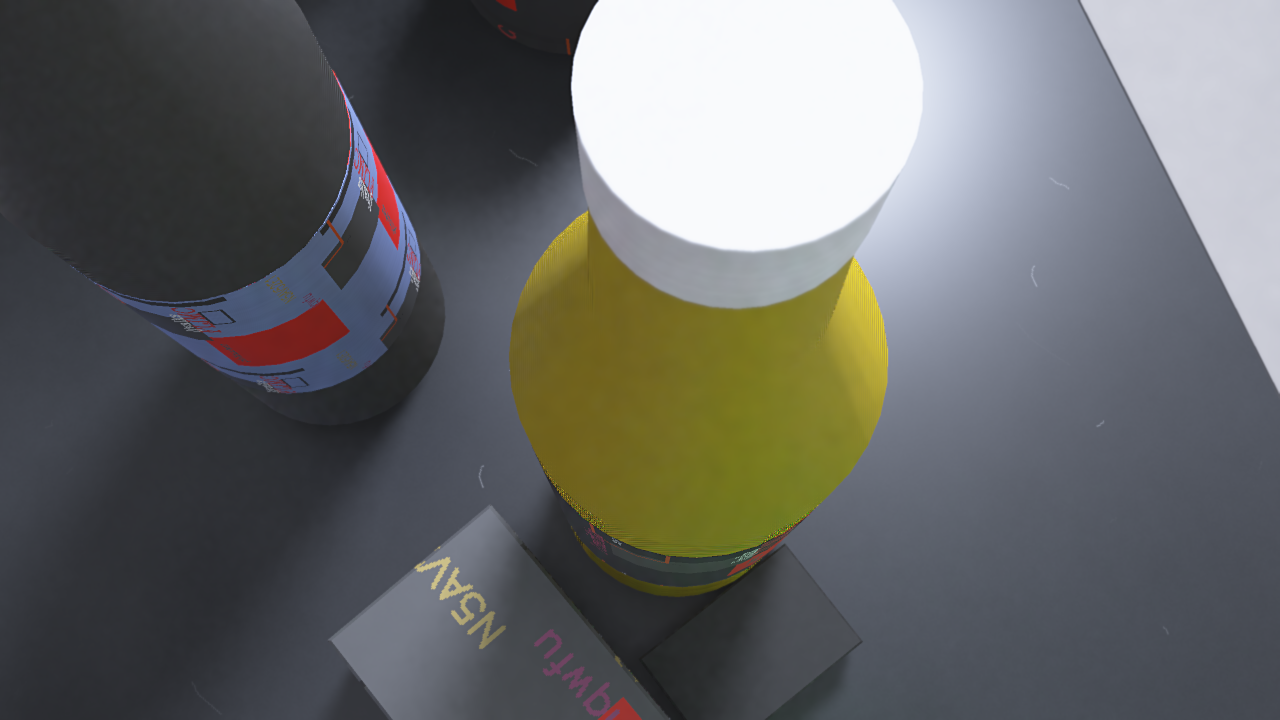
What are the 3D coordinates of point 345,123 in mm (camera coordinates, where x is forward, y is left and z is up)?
(227, 54, 43)

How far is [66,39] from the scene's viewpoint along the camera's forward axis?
16.3cm

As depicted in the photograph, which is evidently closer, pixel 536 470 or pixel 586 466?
pixel 586 466

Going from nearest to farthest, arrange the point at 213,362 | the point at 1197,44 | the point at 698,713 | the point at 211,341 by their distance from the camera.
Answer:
the point at 211,341, the point at 213,362, the point at 698,713, the point at 1197,44

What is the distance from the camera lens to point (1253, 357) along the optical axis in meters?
0.339

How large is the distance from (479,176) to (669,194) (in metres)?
0.255

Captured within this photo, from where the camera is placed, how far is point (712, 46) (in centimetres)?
10.7

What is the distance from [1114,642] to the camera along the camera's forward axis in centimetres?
32.0

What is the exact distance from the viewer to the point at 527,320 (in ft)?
0.615

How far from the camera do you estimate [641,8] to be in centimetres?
10.8

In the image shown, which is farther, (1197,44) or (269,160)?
(1197,44)

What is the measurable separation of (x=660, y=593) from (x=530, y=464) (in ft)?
0.163

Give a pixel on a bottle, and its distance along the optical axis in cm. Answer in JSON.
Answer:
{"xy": [715, 278], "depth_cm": 11.1}

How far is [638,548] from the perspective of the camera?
0.695ft

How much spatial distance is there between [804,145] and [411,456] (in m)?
0.243

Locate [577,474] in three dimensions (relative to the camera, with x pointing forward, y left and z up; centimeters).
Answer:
(18.5, 0.9, -1.7)

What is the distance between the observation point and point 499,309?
1.122 feet

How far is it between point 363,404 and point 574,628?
84 millimetres
